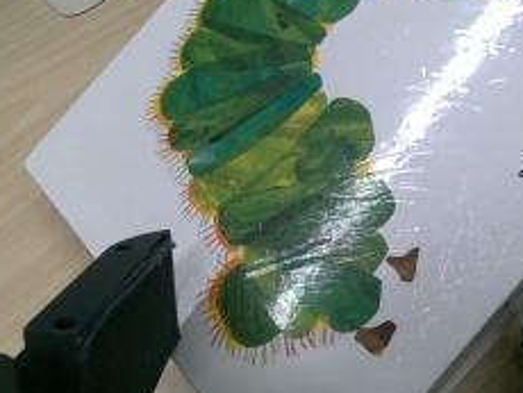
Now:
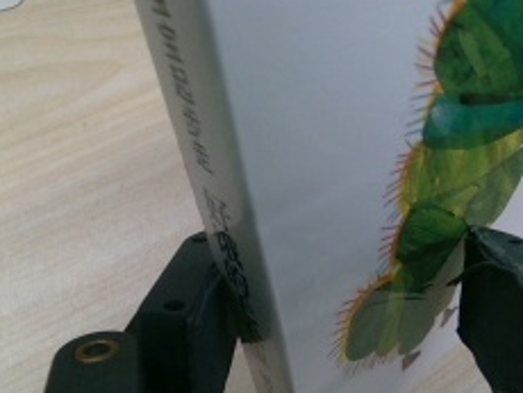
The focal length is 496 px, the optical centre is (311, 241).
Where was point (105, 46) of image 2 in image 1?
[23, 89]
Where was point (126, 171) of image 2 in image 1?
[31, 190]
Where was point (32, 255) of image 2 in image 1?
out of view
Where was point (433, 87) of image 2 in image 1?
moved
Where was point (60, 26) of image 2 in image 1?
out of view
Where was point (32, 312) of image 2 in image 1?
out of view
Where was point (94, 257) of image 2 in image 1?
out of view
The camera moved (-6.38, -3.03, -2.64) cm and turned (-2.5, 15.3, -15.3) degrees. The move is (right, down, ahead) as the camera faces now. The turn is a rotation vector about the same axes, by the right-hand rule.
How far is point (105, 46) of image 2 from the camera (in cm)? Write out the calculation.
Match in image 1: (23, 89)
Lens distortion: small
Corrected for the turn = (23, 89) rotated by (2.5, -15.3, 15.3) degrees = (-127, -79)
Parallax in x = -127 − 105 = -232 px
Pixels from centre = -127 − 311 = -438 px
Depth = (focal length × move right − pixels from centre × move ahead) / parallax = (496 × (-6.38) − (-438) × (-2.64)) / (-232) = (-3164.48 − 1156.32) / (-232) = -4320.8 / (-232) = 18.6 cm
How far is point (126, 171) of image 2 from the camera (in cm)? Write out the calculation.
Match in image 1: (31, 190)
Lens distortion: small
Corrected for the turn = (31, 190) rotated by (2.5, -15.3, 15.3) degrees = (-148, 45)
Parallax in x = -148 − 126 = -274 px
Pixels from centre = -148 − 311 = -459 px
Depth = (focal length × move right − pixels from centre × move ahead) / parallax = (496 × (-6.38) − (-459) × (-2.64)) / (-274) = (-3164.48 − 1211.76) / (-274) = -4376.24 / (-274) = 16.0 cm
